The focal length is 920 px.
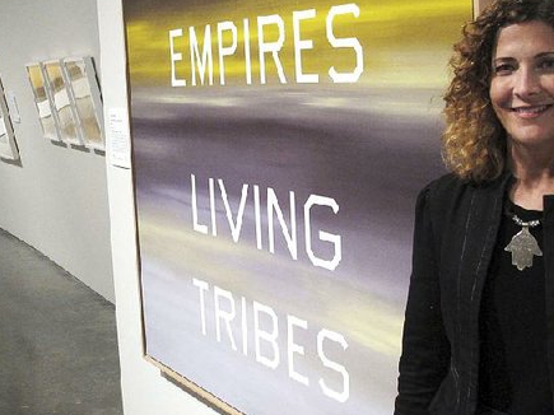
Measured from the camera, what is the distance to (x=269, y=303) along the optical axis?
10.0ft

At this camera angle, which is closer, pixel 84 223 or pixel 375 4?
pixel 375 4

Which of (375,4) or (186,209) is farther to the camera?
(186,209)

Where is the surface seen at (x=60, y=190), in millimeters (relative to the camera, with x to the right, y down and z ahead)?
(-2111, -166, 8875)

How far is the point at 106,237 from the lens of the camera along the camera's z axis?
25.7 feet

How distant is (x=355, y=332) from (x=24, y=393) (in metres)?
3.71

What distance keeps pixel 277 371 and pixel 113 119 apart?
1583 millimetres

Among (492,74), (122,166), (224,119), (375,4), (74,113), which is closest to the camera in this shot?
(492,74)

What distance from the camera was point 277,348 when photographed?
3.06m

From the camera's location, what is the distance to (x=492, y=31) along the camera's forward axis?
187 cm

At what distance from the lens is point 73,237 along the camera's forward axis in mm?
8797

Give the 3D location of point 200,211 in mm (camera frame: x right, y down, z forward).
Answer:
(-283, 16, 3400)

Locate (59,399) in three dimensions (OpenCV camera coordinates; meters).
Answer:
(-1.35, 1.19, 5.71)

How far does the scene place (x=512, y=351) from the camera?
73.6 inches

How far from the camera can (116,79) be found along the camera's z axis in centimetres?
412

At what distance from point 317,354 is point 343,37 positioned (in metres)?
0.97

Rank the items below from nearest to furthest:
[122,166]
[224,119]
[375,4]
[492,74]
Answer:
[492,74] → [375,4] → [224,119] → [122,166]

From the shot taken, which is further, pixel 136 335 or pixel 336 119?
pixel 136 335

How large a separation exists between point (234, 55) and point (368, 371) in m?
1.13

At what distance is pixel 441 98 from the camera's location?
2316 mm

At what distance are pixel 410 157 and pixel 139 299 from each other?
1921 mm

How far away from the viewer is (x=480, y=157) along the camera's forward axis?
190cm

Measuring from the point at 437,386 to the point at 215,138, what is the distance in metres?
1.41
